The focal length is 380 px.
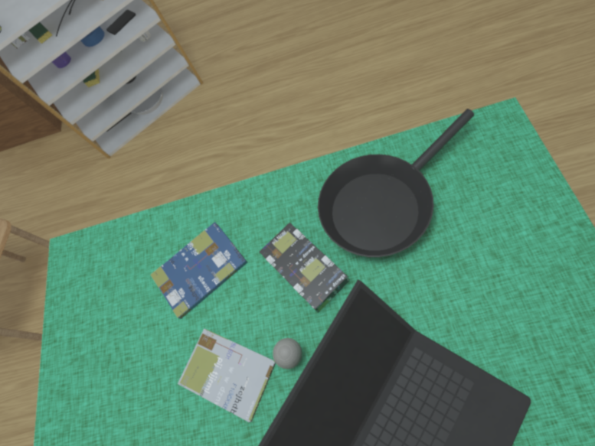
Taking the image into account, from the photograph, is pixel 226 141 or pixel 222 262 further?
pixel 226 141

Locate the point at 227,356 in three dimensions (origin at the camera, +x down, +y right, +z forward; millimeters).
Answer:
(271, -143, 774)

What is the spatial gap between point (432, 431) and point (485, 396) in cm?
11.0

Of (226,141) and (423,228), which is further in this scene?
(226,141)

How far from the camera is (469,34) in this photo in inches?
75.83

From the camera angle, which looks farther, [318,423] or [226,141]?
[226,141]

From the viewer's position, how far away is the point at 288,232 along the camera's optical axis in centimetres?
82.1

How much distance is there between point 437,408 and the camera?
66.0 centimetres

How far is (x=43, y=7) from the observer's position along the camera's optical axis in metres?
1.51

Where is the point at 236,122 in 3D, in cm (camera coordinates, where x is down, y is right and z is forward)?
(-53.9, -32.7, 202.8)

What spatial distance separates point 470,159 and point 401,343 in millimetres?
434

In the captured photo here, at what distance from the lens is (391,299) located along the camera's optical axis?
2.493 ft

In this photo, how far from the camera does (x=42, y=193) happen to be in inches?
83.66

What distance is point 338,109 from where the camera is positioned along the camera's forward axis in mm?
1919

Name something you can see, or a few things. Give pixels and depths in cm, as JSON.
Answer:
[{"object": "ball", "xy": [287, 353], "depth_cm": 70.8}, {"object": "book", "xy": [227, 374], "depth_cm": 76.0}, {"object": "pan", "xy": [380, 200], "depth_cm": 84.3}, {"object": "box", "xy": [305, 267], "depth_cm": 78.2}]

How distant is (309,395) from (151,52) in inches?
75.33

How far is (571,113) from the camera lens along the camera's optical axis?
5.392 ft

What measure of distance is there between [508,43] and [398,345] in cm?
181.0
